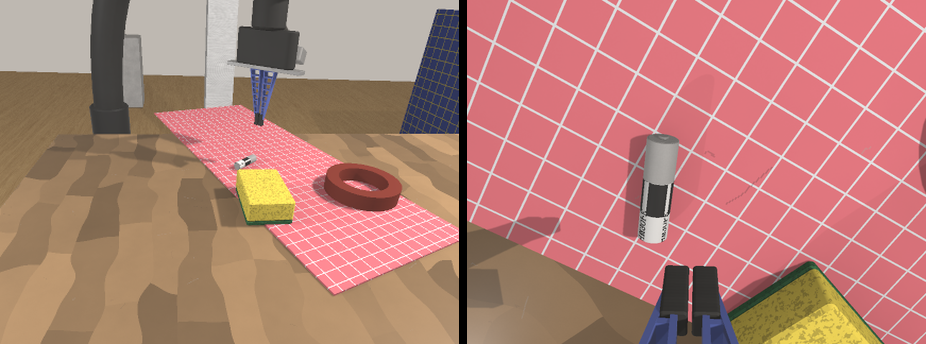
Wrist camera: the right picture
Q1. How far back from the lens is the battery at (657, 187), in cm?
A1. 17.5 cm

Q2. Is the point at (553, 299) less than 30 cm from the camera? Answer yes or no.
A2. Yes

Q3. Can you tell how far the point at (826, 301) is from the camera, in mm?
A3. 178 mm

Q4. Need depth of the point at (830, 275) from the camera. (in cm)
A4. 21.2 cm

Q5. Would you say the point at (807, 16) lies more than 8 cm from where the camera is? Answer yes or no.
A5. Yes

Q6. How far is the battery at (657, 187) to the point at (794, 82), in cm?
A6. 7.6 cm

